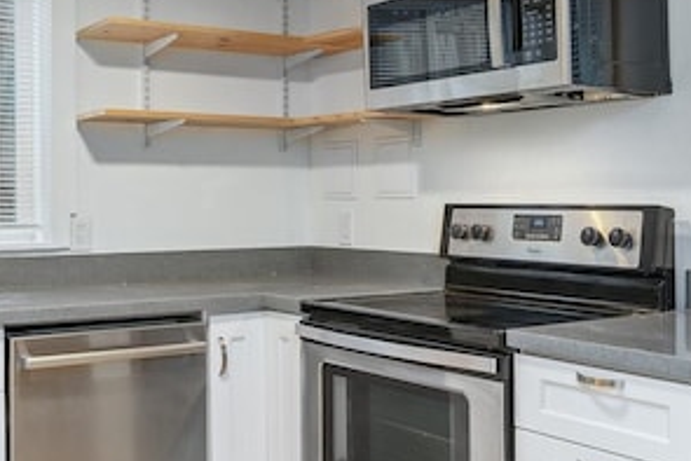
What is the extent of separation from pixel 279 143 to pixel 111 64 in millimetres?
749

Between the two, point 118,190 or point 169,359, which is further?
point 118,190

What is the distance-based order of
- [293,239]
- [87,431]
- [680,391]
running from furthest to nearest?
1. [293,239]
2. [87,431]
3. [680,391]

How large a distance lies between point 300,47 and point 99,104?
0.75m

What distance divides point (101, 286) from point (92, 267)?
109 millimetres

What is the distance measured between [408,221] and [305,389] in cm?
84

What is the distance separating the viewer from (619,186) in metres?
2.67

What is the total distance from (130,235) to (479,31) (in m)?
1.43

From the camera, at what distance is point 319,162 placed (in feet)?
12.1

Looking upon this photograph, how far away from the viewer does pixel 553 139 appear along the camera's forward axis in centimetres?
284

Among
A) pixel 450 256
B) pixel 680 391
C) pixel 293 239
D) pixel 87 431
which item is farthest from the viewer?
pixel 293 239

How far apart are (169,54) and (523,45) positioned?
143 cm

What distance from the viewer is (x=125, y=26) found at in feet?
9.83

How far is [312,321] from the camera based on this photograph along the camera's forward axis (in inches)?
106

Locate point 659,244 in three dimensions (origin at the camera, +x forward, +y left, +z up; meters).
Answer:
(2.48, -0.76, -0.03)

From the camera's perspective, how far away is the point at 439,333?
90.6 inches

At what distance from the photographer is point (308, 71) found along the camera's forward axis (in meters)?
3.70

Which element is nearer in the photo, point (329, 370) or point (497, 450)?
point (497, 450)

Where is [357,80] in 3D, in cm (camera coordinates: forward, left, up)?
(351, -4, 55)

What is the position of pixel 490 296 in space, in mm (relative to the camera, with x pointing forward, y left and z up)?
(2859, -411, -188)

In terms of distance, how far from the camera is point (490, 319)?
7.81 ft

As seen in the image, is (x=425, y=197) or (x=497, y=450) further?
(x=425, y=197)

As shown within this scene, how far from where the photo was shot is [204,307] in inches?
107
